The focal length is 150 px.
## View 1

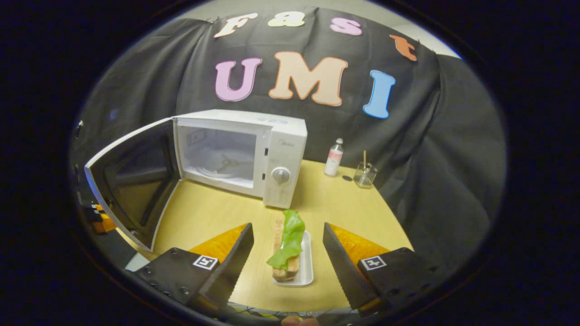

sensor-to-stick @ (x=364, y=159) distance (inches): 25.2
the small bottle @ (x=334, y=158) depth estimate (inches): 24.7
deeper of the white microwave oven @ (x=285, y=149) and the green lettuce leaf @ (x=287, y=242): white microwave oven
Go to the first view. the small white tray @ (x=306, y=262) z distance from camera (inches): 9.2
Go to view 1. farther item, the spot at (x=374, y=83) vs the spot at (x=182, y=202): spot at (x=374, y=83)
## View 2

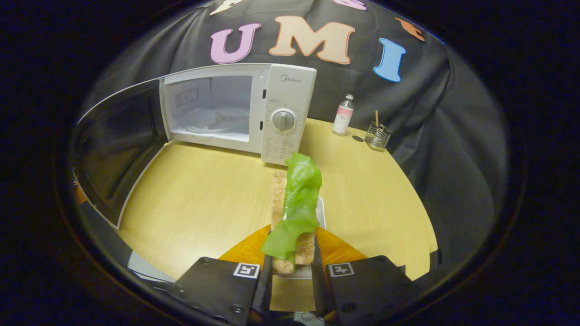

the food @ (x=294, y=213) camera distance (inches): 4.1
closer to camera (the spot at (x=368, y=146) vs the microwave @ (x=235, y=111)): microwave @ (x=235, y=111)
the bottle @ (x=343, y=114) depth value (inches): 20.0
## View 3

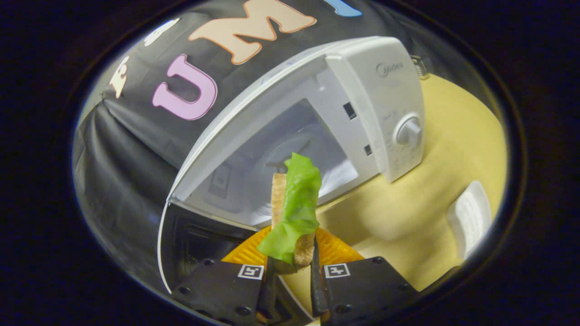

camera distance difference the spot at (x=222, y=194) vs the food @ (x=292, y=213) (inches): 8.0
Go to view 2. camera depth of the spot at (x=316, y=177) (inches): 4.5
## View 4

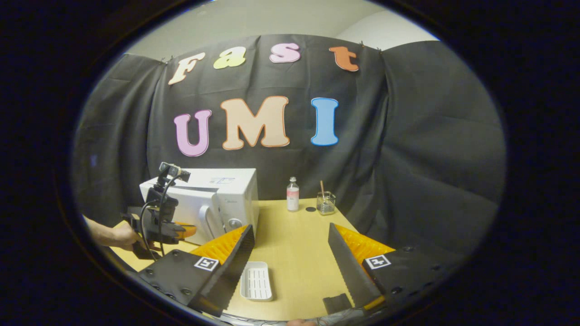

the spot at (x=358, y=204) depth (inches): 35.7
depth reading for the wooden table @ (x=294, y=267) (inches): 13.3
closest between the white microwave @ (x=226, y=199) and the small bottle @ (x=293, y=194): white microwave
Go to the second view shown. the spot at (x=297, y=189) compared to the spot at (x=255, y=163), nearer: spot at (x=297, y=189)
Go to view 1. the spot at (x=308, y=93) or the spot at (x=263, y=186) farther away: spot at (x=308, y=93)
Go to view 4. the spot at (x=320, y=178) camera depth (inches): 32.7
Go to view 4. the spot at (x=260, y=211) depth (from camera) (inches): 27.4
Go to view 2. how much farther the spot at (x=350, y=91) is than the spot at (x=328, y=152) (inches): 4.0
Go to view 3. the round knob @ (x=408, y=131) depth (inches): 4.7
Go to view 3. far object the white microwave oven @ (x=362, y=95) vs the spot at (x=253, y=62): spot at (x=253, y=62)
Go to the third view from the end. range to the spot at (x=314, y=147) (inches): 17.9
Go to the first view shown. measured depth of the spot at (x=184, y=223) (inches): 11.0
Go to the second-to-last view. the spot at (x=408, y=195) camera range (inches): 7.5
